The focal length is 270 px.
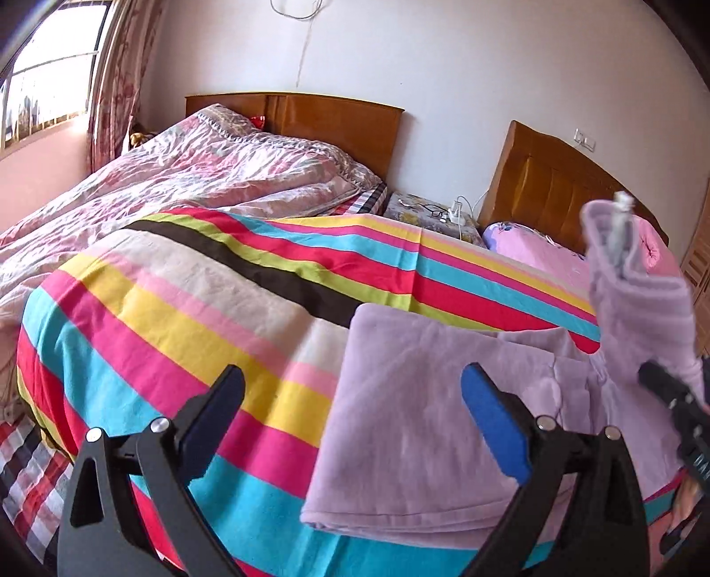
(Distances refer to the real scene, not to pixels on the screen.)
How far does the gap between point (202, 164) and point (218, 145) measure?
158 millimetres

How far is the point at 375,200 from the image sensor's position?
121.0 cm

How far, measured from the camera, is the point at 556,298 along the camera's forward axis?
0.442 metres

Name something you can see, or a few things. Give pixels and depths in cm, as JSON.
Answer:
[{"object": "pink floral quilt", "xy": [199, 173], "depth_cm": 102.7}, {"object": "striped blanket", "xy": [177, 302], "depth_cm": 21.7}, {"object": "lilac pants", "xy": [412, 399], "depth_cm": 19.3}, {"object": "nightstand", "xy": [425, 213], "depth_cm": 131.1}]

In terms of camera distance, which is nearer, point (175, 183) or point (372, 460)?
point (372, 460)

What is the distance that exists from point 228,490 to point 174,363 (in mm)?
105

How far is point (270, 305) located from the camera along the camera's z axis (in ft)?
0.838

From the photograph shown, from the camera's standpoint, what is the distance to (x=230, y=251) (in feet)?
1.023

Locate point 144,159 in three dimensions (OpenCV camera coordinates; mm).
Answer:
(-1042, -663, 950)

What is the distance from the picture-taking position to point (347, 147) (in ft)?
4.632

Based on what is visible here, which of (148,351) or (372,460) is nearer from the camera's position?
(372,460)

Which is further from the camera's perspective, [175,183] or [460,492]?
[175,183]

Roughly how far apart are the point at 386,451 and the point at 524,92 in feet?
5.895

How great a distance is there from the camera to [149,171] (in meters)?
0.939

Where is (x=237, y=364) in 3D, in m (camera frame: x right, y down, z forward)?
(-0.090, 0.057, 0.197)

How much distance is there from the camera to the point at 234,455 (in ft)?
0.487

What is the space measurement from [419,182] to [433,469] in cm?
158.8

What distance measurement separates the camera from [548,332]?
30.8 cm
